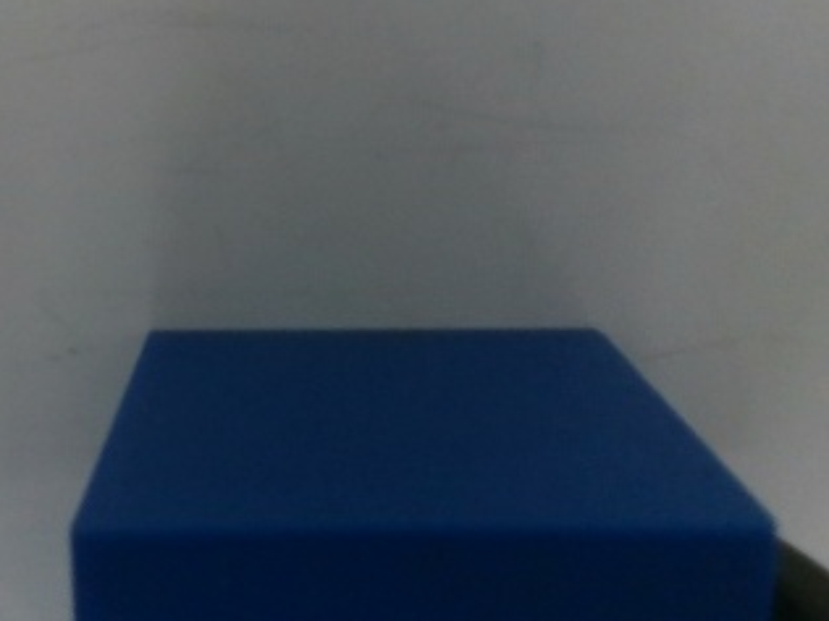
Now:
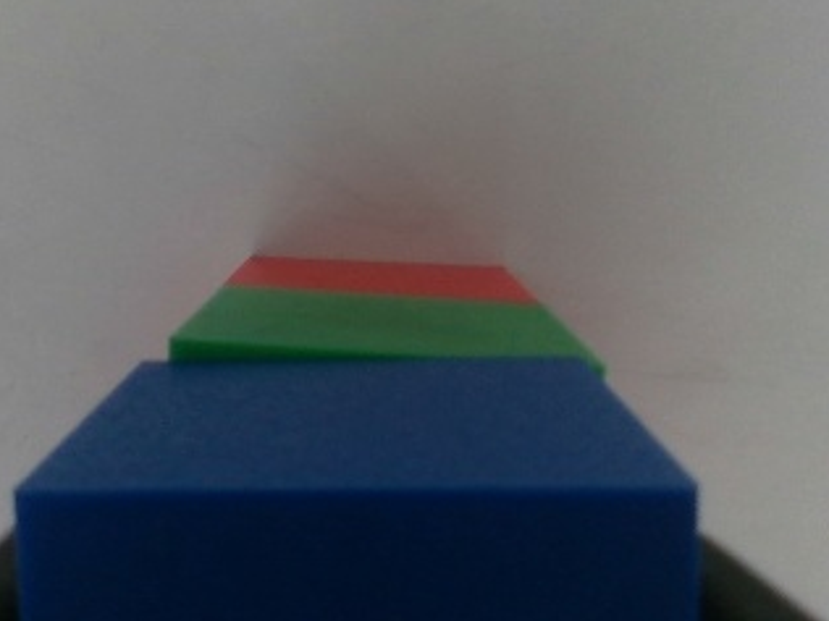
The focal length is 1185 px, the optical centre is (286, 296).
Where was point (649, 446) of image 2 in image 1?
on the gripper
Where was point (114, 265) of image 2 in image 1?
out of view
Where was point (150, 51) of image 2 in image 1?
out of view
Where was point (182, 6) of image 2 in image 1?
out of view
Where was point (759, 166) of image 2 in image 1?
out of view
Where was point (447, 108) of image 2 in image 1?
out of view
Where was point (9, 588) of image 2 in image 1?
on the gripper
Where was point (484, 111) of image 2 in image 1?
out of view
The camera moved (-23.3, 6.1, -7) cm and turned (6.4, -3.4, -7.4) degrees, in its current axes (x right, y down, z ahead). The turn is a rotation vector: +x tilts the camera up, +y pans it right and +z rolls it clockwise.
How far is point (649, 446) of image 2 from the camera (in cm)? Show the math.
Same point in image 1: it moves with the camera, so can't triangulate
Estimated depth ~ 11.3 cm
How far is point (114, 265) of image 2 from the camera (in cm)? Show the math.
Same point in image 1: out of view, so can't triangulate
Estimated depth ~ 23.5 cm
